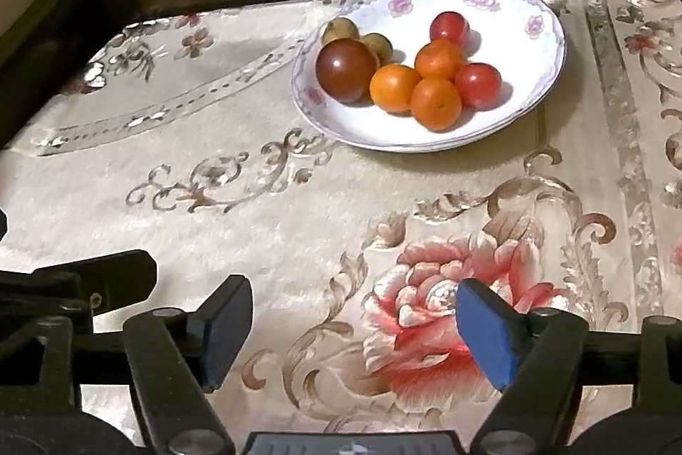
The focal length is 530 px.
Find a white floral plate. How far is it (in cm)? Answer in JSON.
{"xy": [519, 34], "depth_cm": 35.3}
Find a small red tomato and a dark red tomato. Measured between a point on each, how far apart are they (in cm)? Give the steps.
Small red tomato: pixel (479, 82), depth ≈ 31.1 cm
Dark red tomato: pixel (344, 66), depth ≈ 33.6 cm
Difference across the image ≈ 8.3 cm
Depth difference = 33.6 − 31.1 = 2.5 cm
Distance = √(difference across the image² + depth difference²) = √(8.3² + 2.5²) = 8.7 cm
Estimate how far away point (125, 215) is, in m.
0.349
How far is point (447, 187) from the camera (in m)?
0.301
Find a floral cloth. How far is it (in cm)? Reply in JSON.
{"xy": [618, 205], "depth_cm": 26.0}
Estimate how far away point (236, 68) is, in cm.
43.7
